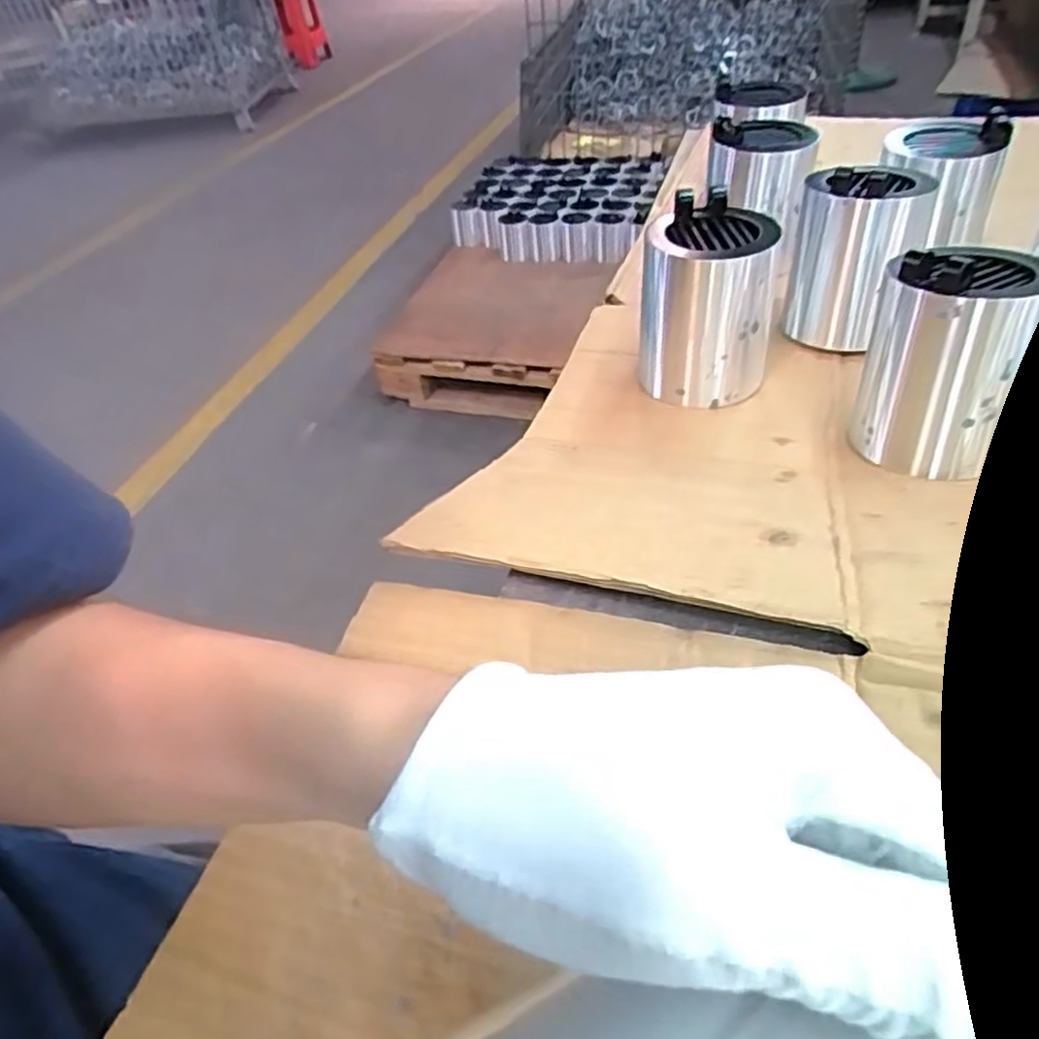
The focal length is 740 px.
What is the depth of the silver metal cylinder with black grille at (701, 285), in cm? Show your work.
Edges: (718, 188), (694, 408)
True span ≈ 15.4 cm
Span in the image = √((718 - 694)² + (408 - 188)²) = 221 px
Depth = focal length × true span / span in the image = 740 × 15.4 / 221 = 51.6 cm
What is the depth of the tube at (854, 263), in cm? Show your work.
Edges: (877, 166), (839, 354)
True span ≈ 14.4 cm
Span in the image = √((877 - 839)² + (354 - 166)²) = 192 px
Depth = focal length × true span / span in the image = 740 × 14.4 / 192 = 55.5 cm
